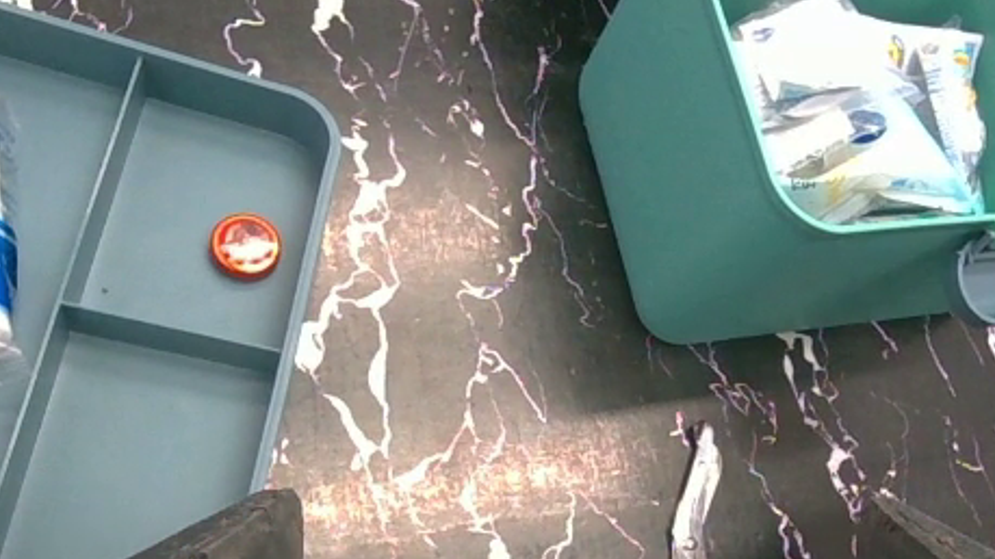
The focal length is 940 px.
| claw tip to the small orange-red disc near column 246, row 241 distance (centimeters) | 26 |
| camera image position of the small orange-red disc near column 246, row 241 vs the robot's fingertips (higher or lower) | higher |
